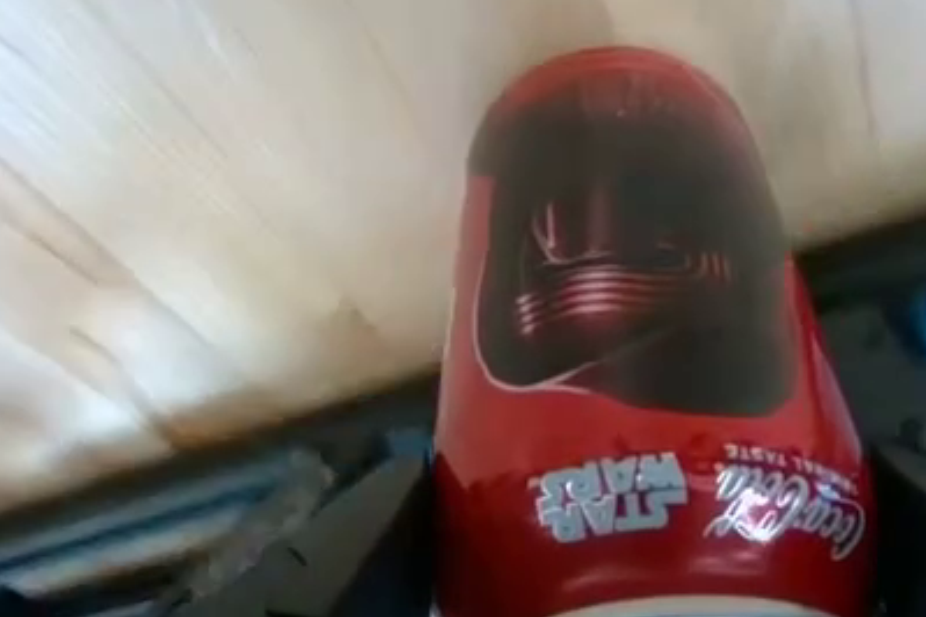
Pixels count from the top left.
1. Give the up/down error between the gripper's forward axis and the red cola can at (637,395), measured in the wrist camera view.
2.5cm up
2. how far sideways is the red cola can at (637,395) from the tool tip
0.4cm left
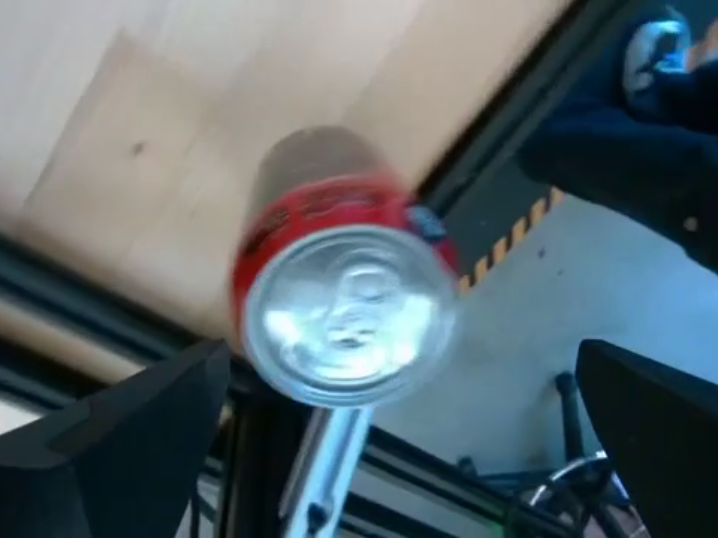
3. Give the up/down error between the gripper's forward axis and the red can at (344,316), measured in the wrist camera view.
0.3cm up
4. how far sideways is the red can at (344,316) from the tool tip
1.3cm left
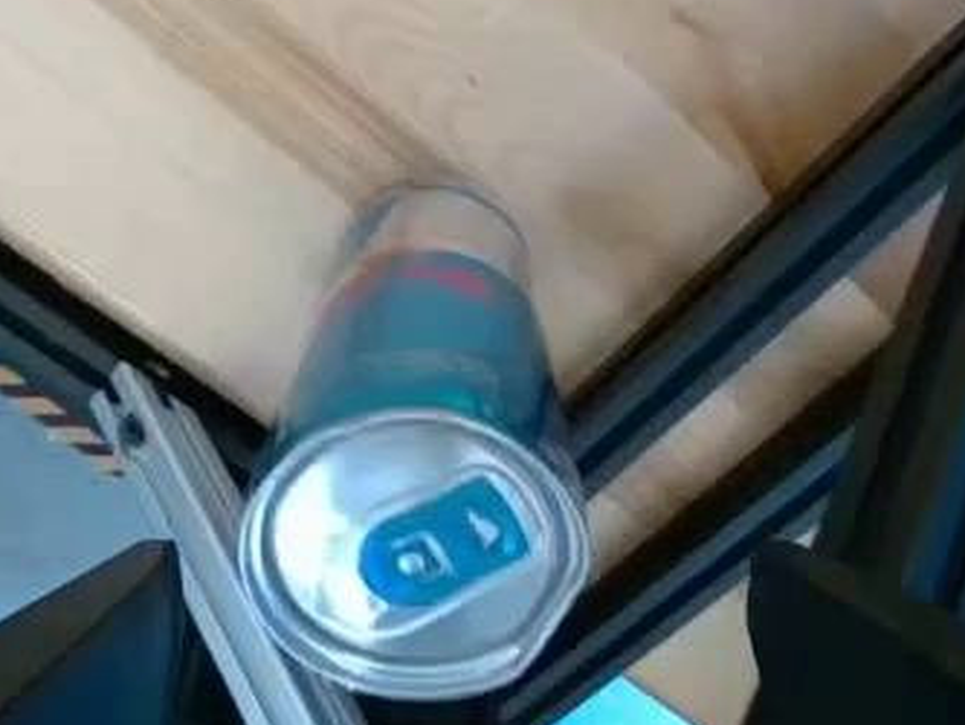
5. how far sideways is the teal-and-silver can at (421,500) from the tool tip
0.6cm left
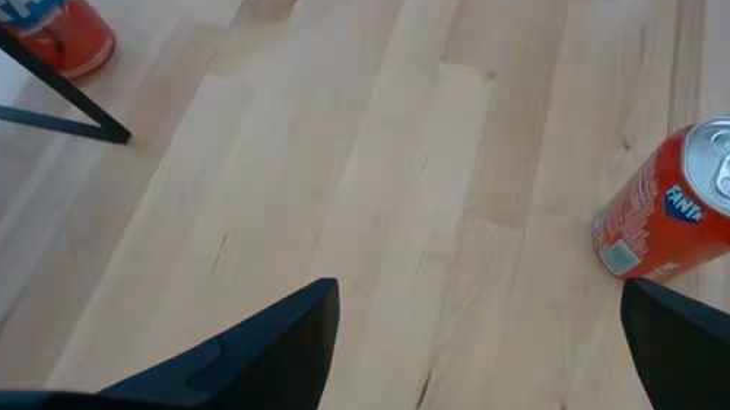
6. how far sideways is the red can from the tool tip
11.2cm right
